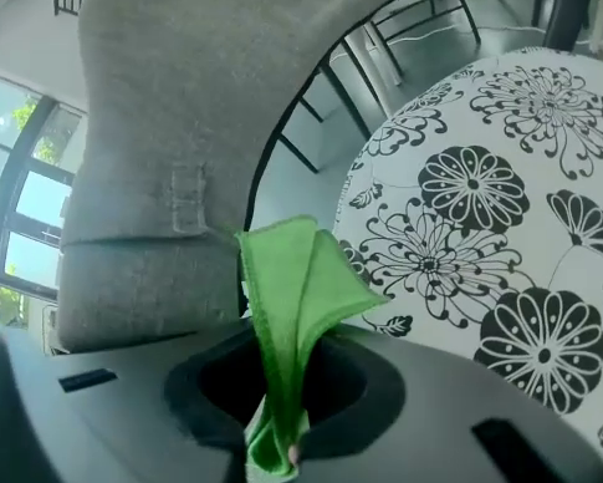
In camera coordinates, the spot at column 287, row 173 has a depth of nine hundred eighty millimetres.
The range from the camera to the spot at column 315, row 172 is eight hundred fifty-six millimetres.
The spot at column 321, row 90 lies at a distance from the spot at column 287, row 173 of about six hundred nine millimetres.
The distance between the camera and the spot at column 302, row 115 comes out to one thousand twenty-four millimetres.
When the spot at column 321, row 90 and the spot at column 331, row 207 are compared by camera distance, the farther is the spot at column 321, row 90.
